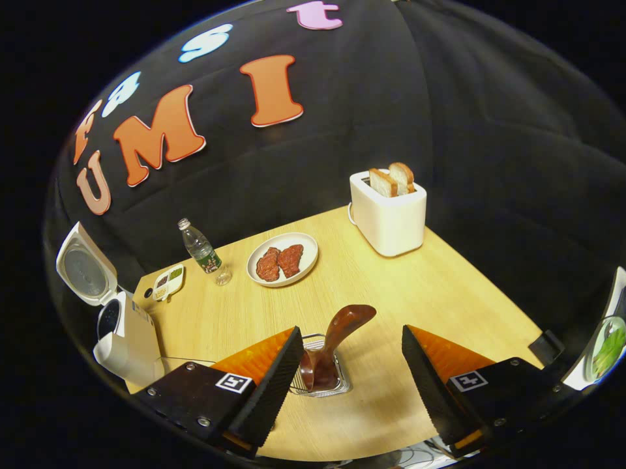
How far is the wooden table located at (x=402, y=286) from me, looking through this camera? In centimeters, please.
It's roughly 35.4 cm from the lens.
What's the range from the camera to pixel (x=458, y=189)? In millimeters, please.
Roughly 572 mm from the viewpoint.
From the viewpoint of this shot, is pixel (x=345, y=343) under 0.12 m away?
No.
